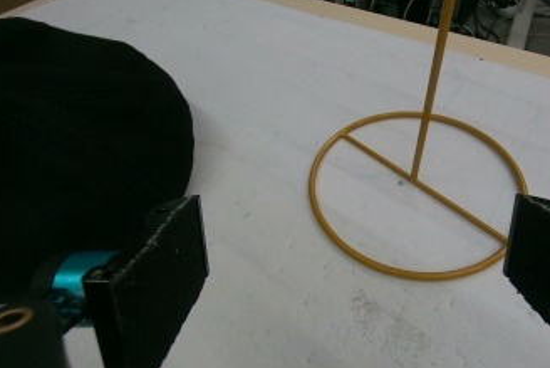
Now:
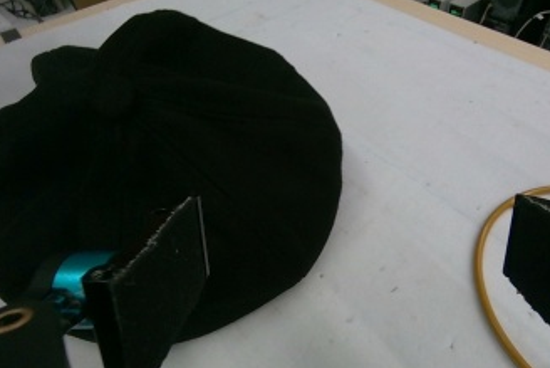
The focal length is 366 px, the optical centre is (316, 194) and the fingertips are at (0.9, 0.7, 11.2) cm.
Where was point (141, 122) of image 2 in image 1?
out of view
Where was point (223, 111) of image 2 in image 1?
[63, 89]
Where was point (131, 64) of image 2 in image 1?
out of view
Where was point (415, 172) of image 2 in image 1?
[266, 126]
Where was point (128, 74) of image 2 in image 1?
out of view
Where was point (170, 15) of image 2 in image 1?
[12, 22]
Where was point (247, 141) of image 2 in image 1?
[90, 111]
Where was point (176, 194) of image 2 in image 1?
[28, 161]
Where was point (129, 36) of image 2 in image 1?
out of view
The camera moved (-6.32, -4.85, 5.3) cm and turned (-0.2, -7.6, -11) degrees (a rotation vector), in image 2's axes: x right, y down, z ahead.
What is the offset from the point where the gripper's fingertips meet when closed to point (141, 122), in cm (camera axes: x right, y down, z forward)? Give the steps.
Same point in image 1: out of view, so can't triangulate
Depth by eye ~ 16.7 cm
Right of the camera = (x - centre x) * depth / focal length = (141 - 316) * 16.7 / 366 = -8.0 cm
Down from the camera = (y - centre y) * depth / focal length = (122 - 194) * 16.7 / 366 = -3.3 cm
Offset = (right, down, depth) - fingertips = (-8.0, -3.3, 16.7) - (0.9, 0.7, 11.2) = (-8.9, -4.0, 5.5) cm
Would the fingertips close on that exact spot? no
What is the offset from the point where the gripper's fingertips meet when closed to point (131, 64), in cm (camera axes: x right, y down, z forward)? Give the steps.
Same point in image 1: out of view, so can't triangulate
Depth by eye ~ 18.2 cm
Right of the camera = (x - centre x) * depth / focal length = (131 - 316) * 18.2 / 366 = -9.2 cm
Down from the camera = (y - centre y) * depth / focal length = (64 - 194) * 18.2 / 366 = -6.5 cm
Offset = (right, down, depth) - fingertips = (-9.2, -6.5, 18.2) - (0.9, 0.7, 11.2) = (-10.1, -7.2, 7.0) cm
Would the fingertips close on that exact spot? no
